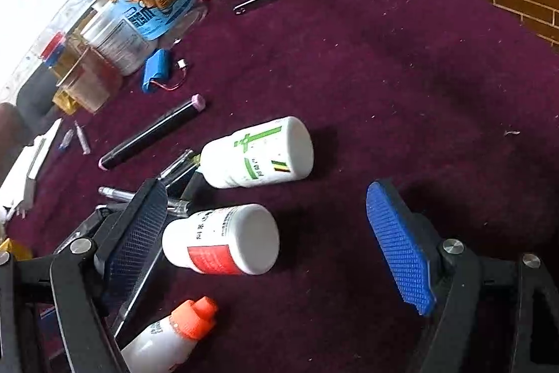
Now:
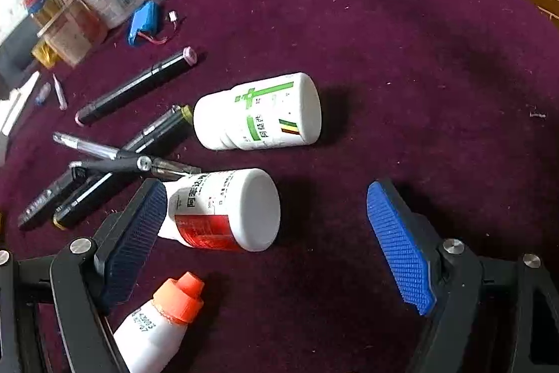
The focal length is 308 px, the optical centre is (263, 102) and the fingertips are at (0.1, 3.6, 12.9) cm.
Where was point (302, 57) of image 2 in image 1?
[296, 98]
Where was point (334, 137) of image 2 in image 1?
[325, 170]
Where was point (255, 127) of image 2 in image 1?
[252, 168]
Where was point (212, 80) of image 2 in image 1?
[219, 123]
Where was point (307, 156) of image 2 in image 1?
[299, 189]
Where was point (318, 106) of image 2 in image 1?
[309, 144]
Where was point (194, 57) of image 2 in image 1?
[203, 103]
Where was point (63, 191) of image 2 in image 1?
[89, 231]
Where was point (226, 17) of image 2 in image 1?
[229, 62]
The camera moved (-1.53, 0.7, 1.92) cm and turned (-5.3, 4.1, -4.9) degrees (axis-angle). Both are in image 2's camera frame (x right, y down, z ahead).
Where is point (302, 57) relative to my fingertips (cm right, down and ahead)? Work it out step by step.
In image 1: (296, 98)
Lens distortion: small
Without the rotation = (296, 98) rotated by (5.3, -4.1, 4.9) degrees = (275, 71)
Disparity in x = 275 - 302 = -27 px
Pixels from centre = 275 - 263 = 12 px
Depth = (focal length * move right - pixels from centre * move ahead) / disparity = (308 * (-1.53) - 12 * 1.92) / (-27) = (-471.24 - 23.04) / (-27) = -494.28 / (-27) = 18.3 cm
Right of the camera = (x - centre x) * depth / focal length = (302 - 263) * 18.3 / 308 = 2.3 cm
Down from the camera = (y - centre y) * depth / focal length = (57 - 102) * 18.3 / 308 = -2.7 cm
Offset = (right, down, depth) - fingertips = (2.3, -2.7, 18.3) - (0.1, 3.6, 12.9) = (2.2, -6.3, 5.4) cm
Would closing now pinch that exact spot? no
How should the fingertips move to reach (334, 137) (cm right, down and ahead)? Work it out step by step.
In image 1: (325, 170)
Lens distortion: small
Without the rotation = (325, 170) rotated by (5.3, -4.1, 4.9) degrees = (297, 144)
Disparity in x = 297 - 334 = -37 px
Pixels from centre = 297 - 263 = 34 px
Depth = (focal length * move right - pixels from centre * move ahead) / disparity = (308 * (-1.53) - 34 * 1.92) / (-37) = (-471.24 - 65.28) / (-37) = -536.52 / (-37) = 14.5 cm
Right of the camera = (x - centre x) * depth / focal length = (334 - 263) * 14.5 / 308 = 3.3 cm
Down from the camera = (y - centre y) * depth / focal length = (137 - 102) * 14.5 / 308 = 1.6 cm
Offset = (right, down, depth) - fingertips = (3.3, 1.6, 14.5) - (0.1, 3.6, 12.9) = (3.2, -2.0, 1.6) cm
Would closing now pinch that exact spot? no
